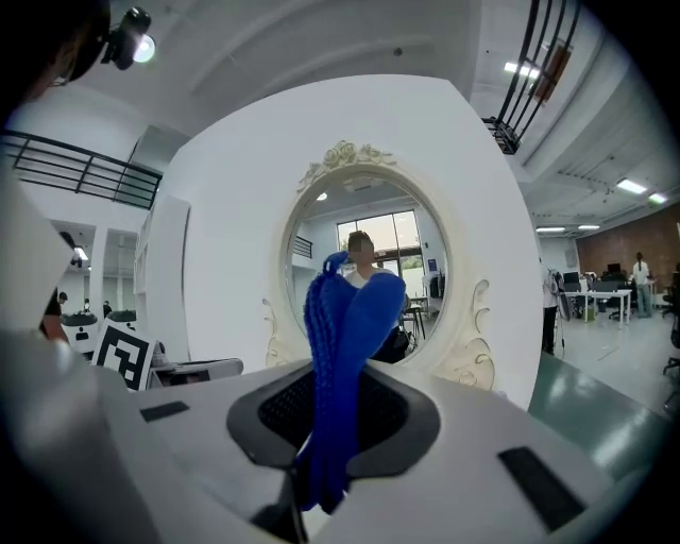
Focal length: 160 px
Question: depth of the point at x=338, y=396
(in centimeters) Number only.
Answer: 7.3

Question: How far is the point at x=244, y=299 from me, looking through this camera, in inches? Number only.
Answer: 20.6

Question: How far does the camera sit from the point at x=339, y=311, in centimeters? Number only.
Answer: 9.4

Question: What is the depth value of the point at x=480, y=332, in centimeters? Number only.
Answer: 27.5

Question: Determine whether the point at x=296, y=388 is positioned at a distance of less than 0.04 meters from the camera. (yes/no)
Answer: No

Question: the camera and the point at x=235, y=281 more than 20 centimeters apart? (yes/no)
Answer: Yes

